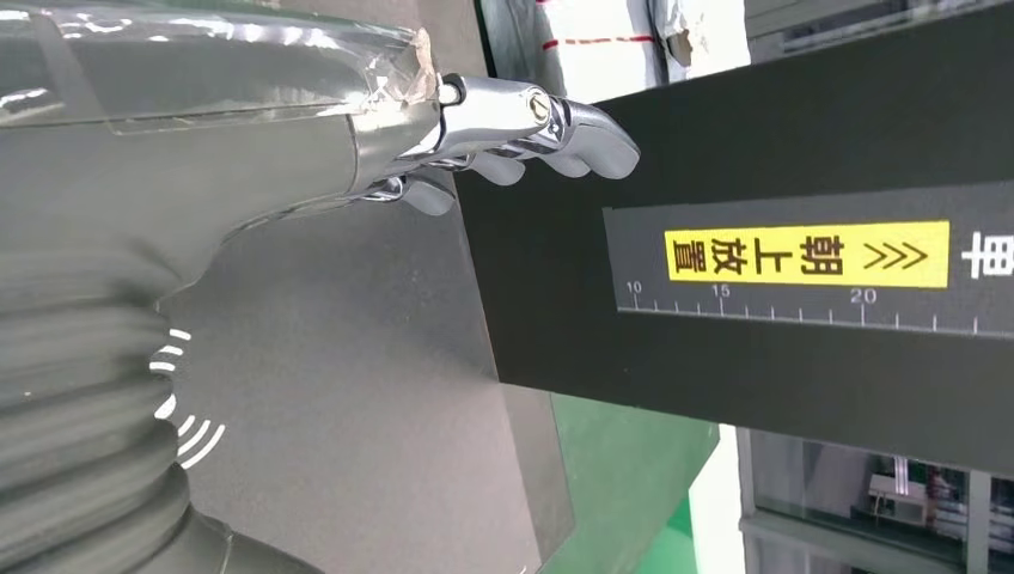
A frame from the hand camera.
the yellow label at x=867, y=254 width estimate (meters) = 0.02
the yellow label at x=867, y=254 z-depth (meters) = 0.17
